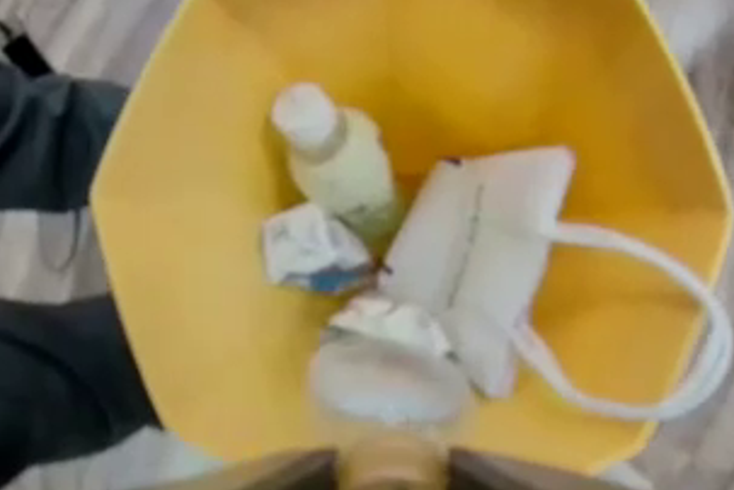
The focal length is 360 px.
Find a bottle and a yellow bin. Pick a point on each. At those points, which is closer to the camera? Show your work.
Bottle: pixel (337, 158), depth ≈ 18.7 cm
Yellow bin: pixel (461, 30), depth ≈ 15.7 cm
Depths: 15.7 < 18.7
Closer: yellow bin
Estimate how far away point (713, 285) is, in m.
0.101
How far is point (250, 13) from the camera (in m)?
0.133
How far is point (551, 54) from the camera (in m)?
0.145
